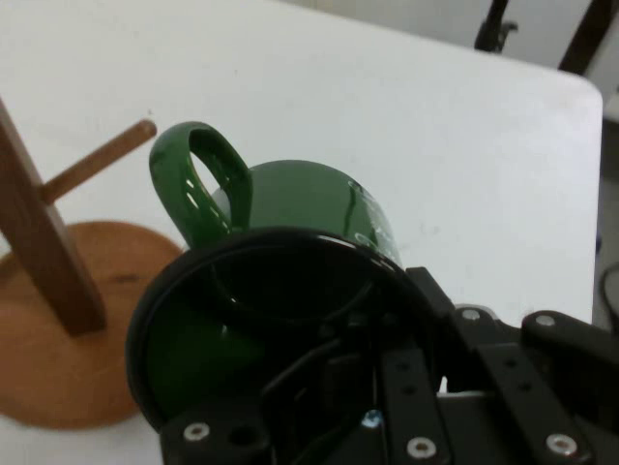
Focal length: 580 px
1. How much larger is the depth of the spot at column 136, row 81 than that of the post at column 39, row 243? Tell me briefly.
Estimated 232 mm.
2. Identify the one closer to the camera: the spot at column 258, row 400 or the spot at column 502, row 15. Answer in a sentence.
Pretty sure it's the spot at column 258, row 400.
3. Looking at this photo, is the spot at column 156, row 85 or the spot at column 224, row 428 farther from where the picture was taken? Answer in a sentence.
I'd go with the spot at column 156, row 85.
